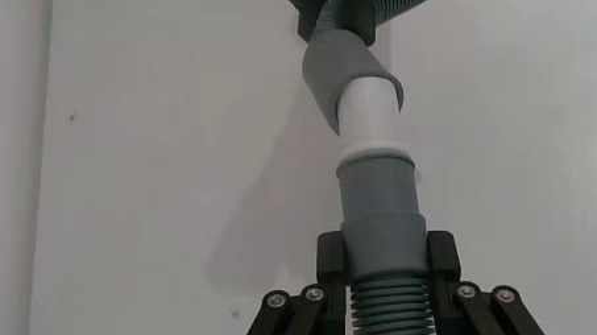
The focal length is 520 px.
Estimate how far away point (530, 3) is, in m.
0.407
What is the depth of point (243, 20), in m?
0.496
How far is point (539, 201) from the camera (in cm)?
32.7
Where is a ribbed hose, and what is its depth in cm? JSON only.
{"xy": [390, 307], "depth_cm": 15.9}
